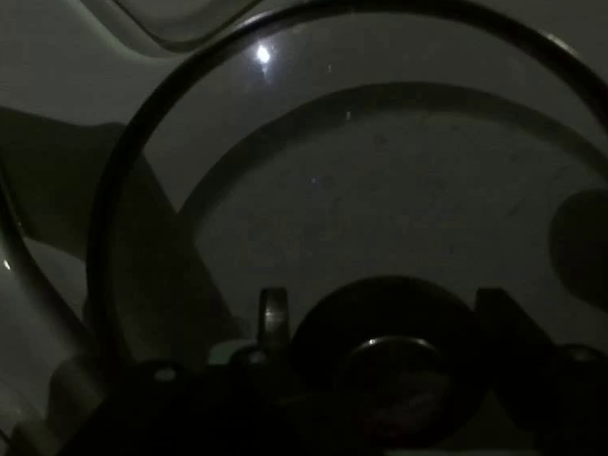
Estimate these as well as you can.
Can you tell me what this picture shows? A dimly lit close-up of a round, clear, dark-rimmed object that looks like a glass lid, over a pale surface, with dark gripper parts along the bottom.
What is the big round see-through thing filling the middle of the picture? It looks like a glass lid
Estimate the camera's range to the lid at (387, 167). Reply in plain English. The camera depth at the lid at (387, 167) is 216 millimeters.
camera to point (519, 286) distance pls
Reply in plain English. Point (519, 286) has a depth from the camera of 220 millimeters.
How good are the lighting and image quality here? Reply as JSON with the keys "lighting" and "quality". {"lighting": "very dim", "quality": "dark and grainy"}
